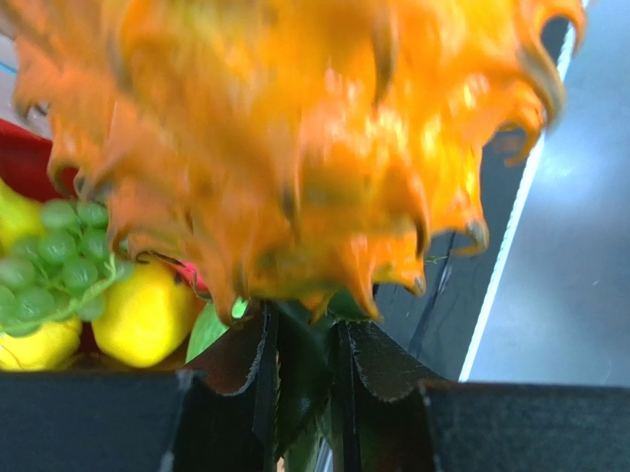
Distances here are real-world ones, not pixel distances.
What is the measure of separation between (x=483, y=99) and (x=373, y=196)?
0.030m

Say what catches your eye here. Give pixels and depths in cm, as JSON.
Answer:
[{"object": "spiky orange pineapple", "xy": [281, 128], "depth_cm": 7.5}]

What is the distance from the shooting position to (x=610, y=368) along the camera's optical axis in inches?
19.79

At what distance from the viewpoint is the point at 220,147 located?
8.0 cm

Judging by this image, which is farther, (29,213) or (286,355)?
(29,213)

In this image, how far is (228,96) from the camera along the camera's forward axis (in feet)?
0.247

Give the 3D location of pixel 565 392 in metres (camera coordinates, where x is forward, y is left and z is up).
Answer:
(0.033, -0.020, -0.012)

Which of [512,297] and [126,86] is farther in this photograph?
[512,297]

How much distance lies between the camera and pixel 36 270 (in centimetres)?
22.3

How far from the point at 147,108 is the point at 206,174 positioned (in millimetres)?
17

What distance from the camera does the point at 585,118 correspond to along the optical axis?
16.59 inches

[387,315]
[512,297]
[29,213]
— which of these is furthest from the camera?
[512,297]

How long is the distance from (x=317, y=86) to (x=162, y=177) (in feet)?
0.122

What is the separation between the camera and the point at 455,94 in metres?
0.081

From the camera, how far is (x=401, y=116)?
0.079 meters

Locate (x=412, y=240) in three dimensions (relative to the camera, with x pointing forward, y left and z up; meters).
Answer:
(0.092, -0.021, -0.001)

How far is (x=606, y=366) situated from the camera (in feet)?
1.643

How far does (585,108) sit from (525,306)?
0.207m
